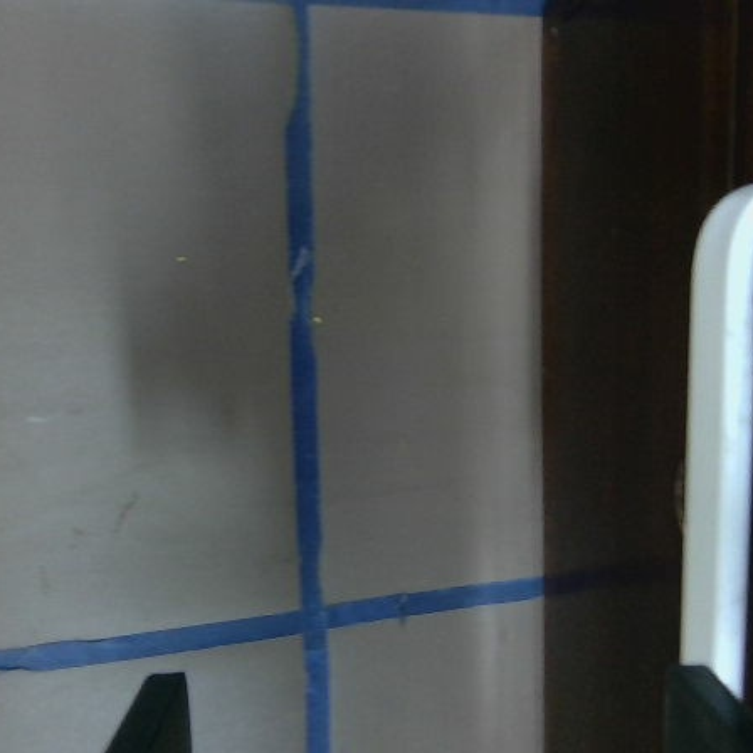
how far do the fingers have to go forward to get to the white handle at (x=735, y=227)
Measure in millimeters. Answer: 17 millimeters
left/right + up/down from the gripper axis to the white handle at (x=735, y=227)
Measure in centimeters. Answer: right by 6.7 centimeters / up by 9.4 centimeters
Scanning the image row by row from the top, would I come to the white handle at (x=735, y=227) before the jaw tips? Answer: yes
